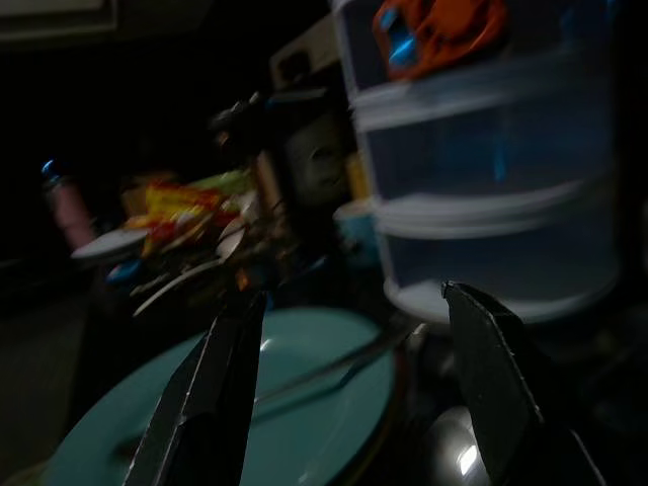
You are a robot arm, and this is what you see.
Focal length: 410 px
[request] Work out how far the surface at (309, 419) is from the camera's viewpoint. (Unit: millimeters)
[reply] 254
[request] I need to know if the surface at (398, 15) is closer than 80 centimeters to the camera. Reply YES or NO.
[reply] YES.
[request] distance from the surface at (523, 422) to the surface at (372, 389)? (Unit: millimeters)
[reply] 205
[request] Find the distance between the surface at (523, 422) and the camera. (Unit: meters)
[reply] 0.068
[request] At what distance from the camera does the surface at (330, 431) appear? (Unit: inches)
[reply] 9.5
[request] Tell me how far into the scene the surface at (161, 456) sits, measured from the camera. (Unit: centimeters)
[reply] 6.1
